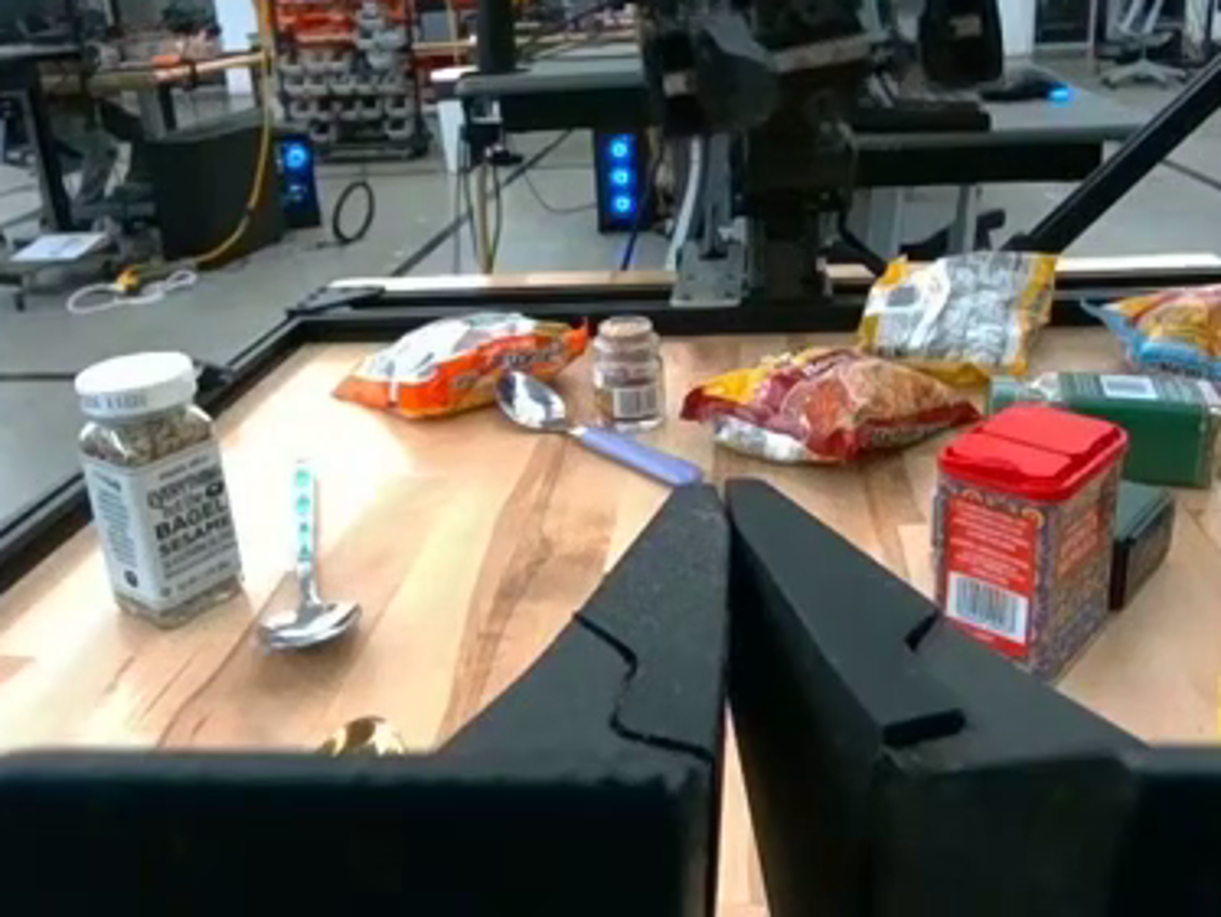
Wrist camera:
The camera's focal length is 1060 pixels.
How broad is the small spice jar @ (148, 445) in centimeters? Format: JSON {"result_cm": 5.4}
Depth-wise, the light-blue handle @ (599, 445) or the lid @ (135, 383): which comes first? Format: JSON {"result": "lid"}
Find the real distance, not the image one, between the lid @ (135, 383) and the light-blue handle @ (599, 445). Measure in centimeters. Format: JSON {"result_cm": 24.7}
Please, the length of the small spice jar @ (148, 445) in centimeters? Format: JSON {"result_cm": 11.4}
